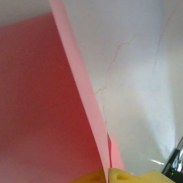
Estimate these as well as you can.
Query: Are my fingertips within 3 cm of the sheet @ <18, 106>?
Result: nope
